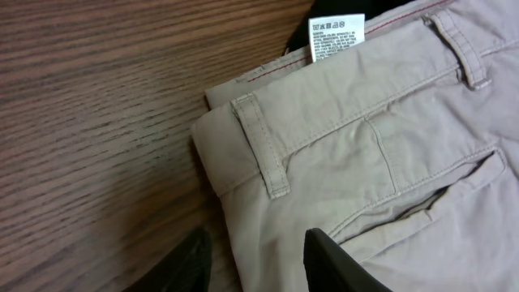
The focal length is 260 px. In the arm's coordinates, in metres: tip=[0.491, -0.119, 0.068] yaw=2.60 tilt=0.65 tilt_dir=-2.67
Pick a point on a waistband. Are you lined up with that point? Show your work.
Waistband: at (253, 130)
Where the gripper would land, going straight down: (212, 212)
Error right in the picture ~ 0.013 m
Error up in the picture ~ 0.046 m
Picture right, in the arm's axes = (cos(yaw), sin(yaw)) = (cos(2.60), sin(2.60)) = (-0.857, 0.516)
Picture up, in the arm's axes = (-sin(yaw), cos(yaw)) = (-0.516, -0.857)
Move = error right * picture right + error up * picture up = 0.013 * (-0.857, 0.516) + 0.046 * (-0.516, -0.857) = (-0.035, -0.033) m
New position = tip + move = (0.491, -0.119) + (-0.035, -0.033) = (0.456, -0.152) m
Distance to move = sqrt((-0.035)**2 + (-0.033)**2) = 0.048 m
Lined up (within 0.02 m)? 0.048 >= 0.02, so no
